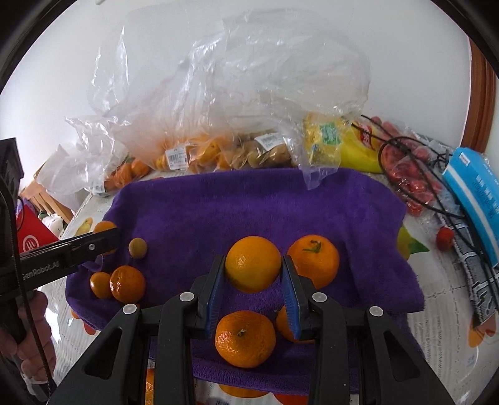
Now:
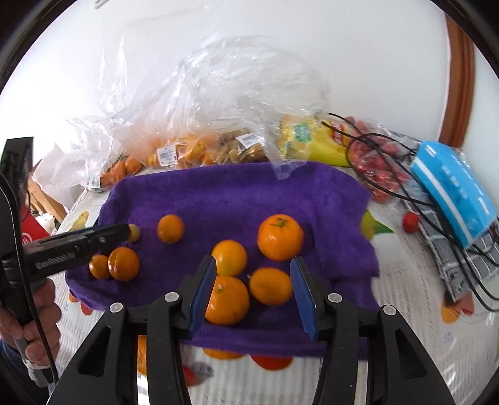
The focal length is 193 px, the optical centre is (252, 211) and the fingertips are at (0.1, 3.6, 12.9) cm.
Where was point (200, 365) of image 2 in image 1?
[216, 401]
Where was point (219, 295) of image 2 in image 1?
[241, 339]
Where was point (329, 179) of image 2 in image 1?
[363, 190]
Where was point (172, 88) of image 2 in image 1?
[180, 80]
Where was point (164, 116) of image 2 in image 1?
[172, 113]
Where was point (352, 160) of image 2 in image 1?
[385, 166]
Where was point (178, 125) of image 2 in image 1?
[189, 124]
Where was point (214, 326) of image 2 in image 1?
[233, 368]
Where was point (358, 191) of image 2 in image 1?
[393, 202]
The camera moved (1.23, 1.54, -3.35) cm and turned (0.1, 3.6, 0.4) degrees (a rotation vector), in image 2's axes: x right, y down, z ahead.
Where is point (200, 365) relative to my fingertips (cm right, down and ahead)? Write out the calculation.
In image 1: (216, 401)
Lens distortion: too large to triangulate
Depth ≈ 12.4 cm
Right of the camera ≈ -4.6 cm
Down from the camera ≈ 13.5 cm
Offset = (right, down, depth) - fingertips = (-4.6, 13.5, 12.4) - (0.1, 3.6, 12.9) = (-4.7, 9.9, -0.5) cm
Would closing now pinch that exact spot? no
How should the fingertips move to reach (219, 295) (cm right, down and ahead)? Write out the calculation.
In image 1: (241, 339)
Lens distortion: too large to triangulate
Depth ≈ 13.1 cm
Right of the camera ≈ -2.5 cm
Down from the camera ≈ 6.2 cm
Offset = (right, down, depth) - fingertips = (-2.5, 6.2, 13.1) - (0.1, 3.6, 12.9) = (-2.6, 2.6, 0.2) cm
Would closing now pinch that exact spot? no
